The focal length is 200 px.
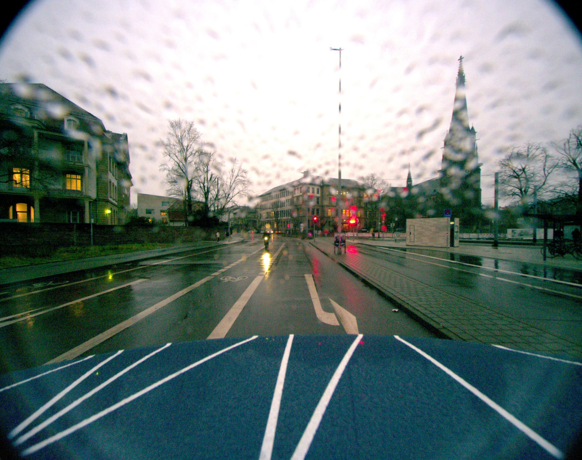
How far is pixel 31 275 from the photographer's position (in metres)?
7.99

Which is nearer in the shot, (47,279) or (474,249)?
(47,279)

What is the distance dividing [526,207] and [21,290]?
6960 centimetres

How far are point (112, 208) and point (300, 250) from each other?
119ft

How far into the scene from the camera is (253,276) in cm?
782

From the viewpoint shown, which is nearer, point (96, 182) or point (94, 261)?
point (94, 261)

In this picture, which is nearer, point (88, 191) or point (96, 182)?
point (88, 191)

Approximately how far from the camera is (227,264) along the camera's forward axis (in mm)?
10808

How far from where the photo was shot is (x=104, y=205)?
1229 inches

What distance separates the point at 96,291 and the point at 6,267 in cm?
734

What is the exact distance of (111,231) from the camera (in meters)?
22.6

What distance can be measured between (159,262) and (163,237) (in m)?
17.5

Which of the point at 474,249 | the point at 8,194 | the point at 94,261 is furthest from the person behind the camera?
the point at 8,194

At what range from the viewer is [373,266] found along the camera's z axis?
8492 mm

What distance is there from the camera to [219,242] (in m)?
29.8

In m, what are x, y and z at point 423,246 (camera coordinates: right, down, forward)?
(12.87, 1.37, 19.97)

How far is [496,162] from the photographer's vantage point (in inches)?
1847

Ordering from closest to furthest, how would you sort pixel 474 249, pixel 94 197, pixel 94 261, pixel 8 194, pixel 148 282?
pixel 148 282 < pixel 94 261 < pixel 474 249 < pixel 8 194 < pixel 94 197

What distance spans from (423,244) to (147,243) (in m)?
27.6

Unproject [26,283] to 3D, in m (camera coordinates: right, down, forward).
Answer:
(-8.95, 1.73, 6.88)

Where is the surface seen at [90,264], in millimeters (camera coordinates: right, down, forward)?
(-10249, 1653, 10394)

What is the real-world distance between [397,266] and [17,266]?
56.7 ft

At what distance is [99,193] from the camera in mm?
30841
